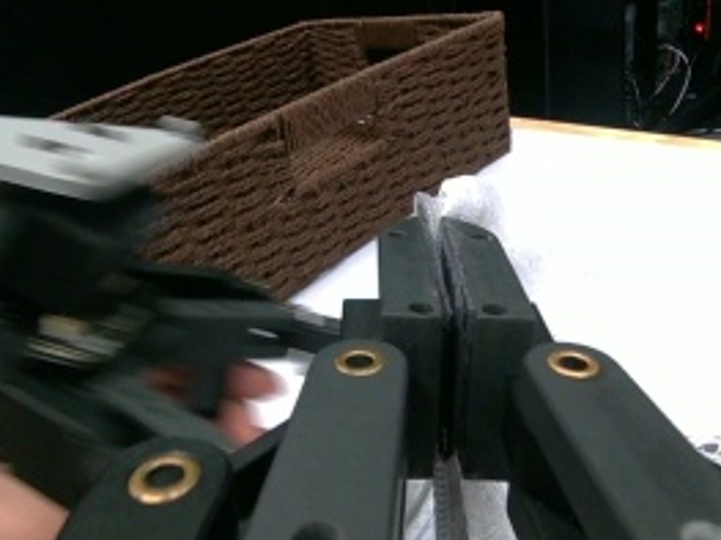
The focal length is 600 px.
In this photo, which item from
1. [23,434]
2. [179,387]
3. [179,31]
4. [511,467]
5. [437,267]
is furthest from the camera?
[179,31]

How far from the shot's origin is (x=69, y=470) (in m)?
0.142

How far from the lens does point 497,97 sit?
1.585ft

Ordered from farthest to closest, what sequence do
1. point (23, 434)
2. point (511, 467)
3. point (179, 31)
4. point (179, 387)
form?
point (179, 31) > point (179, 387) > point (23, 434) > point (511, 467)

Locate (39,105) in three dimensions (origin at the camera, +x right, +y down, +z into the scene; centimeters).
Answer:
(-53.9, -27.8, 100.6)

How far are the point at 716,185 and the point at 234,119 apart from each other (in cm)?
44.3

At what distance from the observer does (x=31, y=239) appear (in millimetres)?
156

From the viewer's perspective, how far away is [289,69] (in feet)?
2.086

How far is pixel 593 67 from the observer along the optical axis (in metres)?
1.458

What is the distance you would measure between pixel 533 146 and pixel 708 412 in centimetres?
32.2

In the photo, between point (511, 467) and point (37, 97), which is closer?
point (511, 467)

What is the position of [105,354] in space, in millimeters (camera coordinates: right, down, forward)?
(-70, 23, 168)

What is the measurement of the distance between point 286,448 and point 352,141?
48.8 centimetres

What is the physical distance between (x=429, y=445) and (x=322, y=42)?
60.9 centimetres

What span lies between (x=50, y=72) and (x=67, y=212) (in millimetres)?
998

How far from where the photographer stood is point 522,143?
0.525 m

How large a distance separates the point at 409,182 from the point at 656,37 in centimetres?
157.4

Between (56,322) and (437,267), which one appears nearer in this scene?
(437,267)

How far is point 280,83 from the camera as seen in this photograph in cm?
63.4

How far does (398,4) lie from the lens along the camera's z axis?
1.404 meters

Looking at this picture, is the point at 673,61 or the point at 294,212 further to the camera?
the point at 673,61

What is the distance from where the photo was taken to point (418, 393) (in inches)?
3.29

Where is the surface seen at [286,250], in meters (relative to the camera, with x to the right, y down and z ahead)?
(-0.048, -0.013, 0.390)
